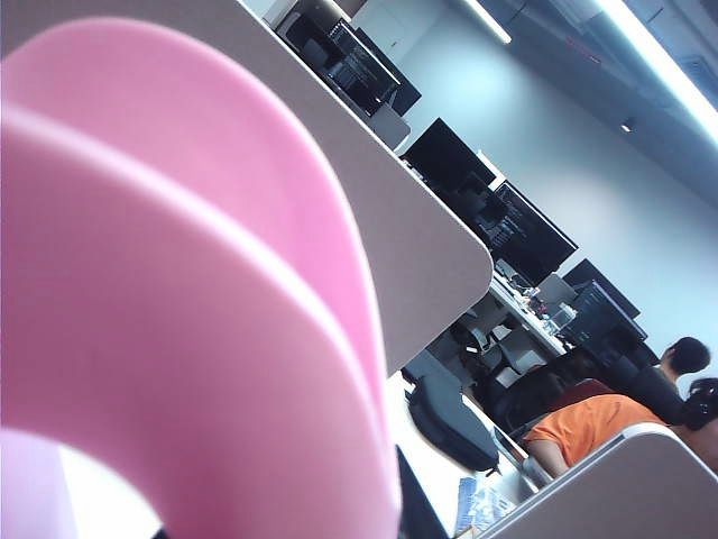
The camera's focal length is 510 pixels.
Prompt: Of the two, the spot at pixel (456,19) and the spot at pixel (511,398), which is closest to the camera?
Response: For the spot at pixel (456,19) versus the spot at pixel (511,398), closer to the camera is the spot at pixel (511,398).

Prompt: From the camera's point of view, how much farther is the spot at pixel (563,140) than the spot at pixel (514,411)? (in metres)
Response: The spot at pixel (563,140) sits deeper in the scene than the spot at pixel (514,411), by 2.11 m.

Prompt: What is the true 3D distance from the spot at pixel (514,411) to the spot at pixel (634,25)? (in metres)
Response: The 3D distance between the spot at pixel (514,411) and the spot at pixel (634,25) comes to 2.92 m.

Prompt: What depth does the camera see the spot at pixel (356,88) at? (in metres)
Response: The distance from the camera to the spot at pixel (356,88) is 3.26 m.

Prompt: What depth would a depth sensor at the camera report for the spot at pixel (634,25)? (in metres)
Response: The camera sees the spot at pixel (634,25) at a depth of 3.61 m.

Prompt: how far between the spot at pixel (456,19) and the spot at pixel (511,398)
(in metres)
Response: The direct distance between the spot at pixel (456,19) and the spot at pixel (511,398) works out to 4.01 m.

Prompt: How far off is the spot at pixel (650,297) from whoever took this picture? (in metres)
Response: In this image, the depth of the spot at pixel (650,297) is roughly 4.08 m.

